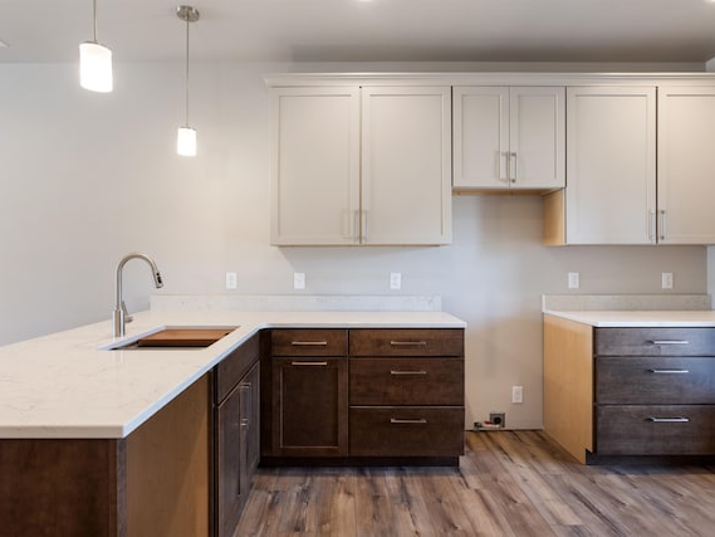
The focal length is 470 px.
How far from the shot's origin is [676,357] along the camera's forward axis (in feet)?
8.26

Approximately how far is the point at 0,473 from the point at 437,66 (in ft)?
10.1

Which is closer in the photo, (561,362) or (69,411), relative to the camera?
(69,411)

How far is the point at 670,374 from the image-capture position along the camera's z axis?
8.26 ft

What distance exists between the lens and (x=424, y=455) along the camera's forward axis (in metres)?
2.57

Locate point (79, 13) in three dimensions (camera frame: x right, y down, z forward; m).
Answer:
(-1.51, -1.39, 2.57)

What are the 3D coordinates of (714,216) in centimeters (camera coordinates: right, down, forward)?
(219, -32, 279)

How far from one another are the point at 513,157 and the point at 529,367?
143 cm

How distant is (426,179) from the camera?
9.20 feet

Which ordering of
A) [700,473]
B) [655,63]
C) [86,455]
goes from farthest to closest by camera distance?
[655,63] → [700,473] → [86,455]

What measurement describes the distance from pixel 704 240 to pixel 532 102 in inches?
53.4

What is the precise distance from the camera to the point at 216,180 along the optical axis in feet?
10.4

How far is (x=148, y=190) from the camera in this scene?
3179mm

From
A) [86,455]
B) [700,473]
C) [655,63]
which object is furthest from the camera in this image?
[655,63]

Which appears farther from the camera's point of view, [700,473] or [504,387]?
[504,387]

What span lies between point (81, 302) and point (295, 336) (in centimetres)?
165

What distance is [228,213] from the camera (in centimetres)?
317

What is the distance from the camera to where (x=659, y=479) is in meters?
2.46

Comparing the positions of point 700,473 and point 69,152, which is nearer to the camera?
point 700,473

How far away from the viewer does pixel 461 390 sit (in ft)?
8.38

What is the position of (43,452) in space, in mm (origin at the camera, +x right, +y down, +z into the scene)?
(-663, 388, 1000)

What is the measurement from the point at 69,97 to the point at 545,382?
3.76 metres

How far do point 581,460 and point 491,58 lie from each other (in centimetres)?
258
